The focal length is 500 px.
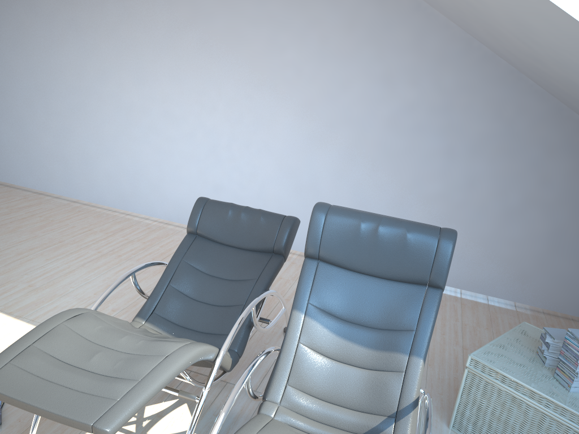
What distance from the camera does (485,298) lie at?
482 cm

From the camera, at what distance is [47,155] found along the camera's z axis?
5959mm

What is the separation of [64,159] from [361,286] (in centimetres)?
463

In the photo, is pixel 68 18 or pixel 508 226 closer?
pixel 508 226

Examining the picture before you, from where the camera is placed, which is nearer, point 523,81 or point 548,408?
point 548,408

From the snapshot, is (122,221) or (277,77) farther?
(122,221)

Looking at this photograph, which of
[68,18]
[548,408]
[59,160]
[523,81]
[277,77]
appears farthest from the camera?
[59,160]

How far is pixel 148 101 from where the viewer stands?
17.6 feet

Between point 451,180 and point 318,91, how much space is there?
1.50 meters

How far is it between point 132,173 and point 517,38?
13.9ft

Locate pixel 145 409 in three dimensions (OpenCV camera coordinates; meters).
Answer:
(-0.80, 1.08, 2.80)

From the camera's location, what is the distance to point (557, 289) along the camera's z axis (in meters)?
4.60

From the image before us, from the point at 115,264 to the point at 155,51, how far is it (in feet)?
7.44

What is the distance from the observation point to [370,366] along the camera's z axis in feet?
7.82

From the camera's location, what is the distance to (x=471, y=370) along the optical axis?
2.82m

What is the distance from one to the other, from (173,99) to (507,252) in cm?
366

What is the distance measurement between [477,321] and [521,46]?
7.86ft

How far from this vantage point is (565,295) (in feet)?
15.1

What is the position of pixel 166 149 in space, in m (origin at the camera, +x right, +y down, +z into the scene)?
(-1.34, -0.74, 5.45)

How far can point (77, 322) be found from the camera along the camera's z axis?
2268 millimetres

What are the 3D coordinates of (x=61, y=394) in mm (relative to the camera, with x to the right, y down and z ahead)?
(-838, 655, 1847)

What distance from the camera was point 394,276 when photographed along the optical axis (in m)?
2.51

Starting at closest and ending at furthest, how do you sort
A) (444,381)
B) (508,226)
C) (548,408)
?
(548,408)
(444,381)
(508,226)
